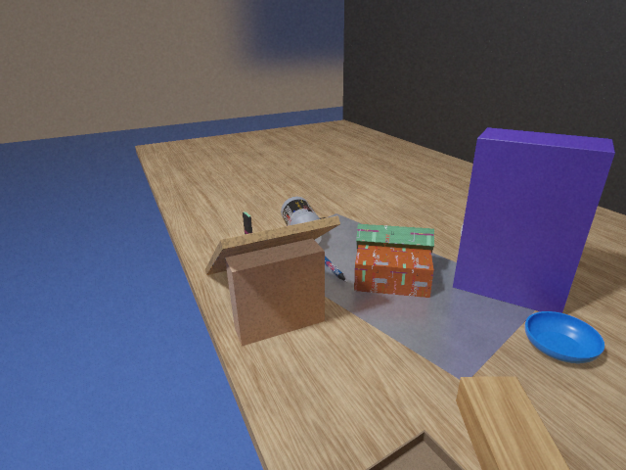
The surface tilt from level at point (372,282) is 90°.
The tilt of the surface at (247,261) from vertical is 90°.
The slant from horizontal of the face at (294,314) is 90°.
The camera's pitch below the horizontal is 27°.
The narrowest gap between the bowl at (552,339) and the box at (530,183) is 2.2 cm.
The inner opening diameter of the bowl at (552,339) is 7.7 cm.
